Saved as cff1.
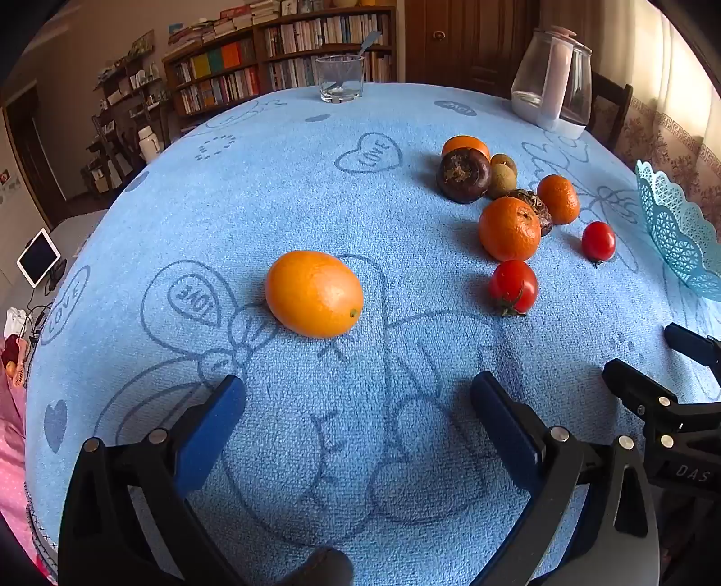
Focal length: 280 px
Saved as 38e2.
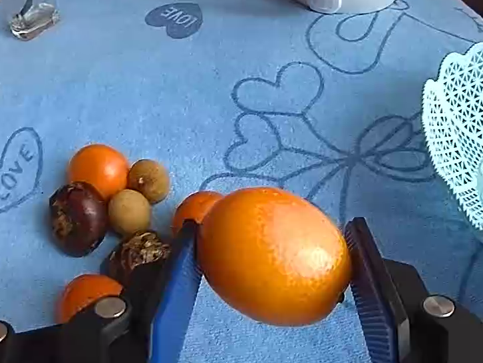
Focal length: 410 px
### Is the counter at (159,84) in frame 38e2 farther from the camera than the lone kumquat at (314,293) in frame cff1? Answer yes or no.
yes

